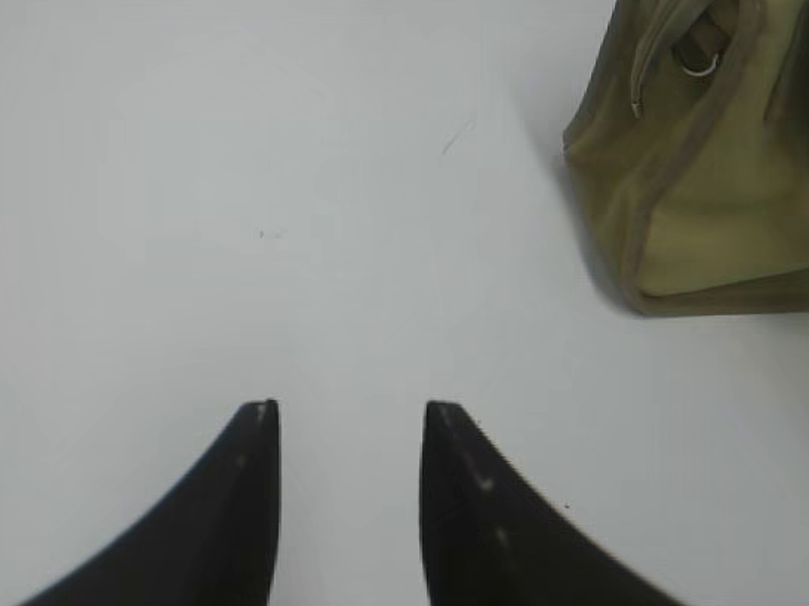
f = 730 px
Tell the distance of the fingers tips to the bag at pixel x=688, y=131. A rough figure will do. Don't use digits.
Thirty centimetres.
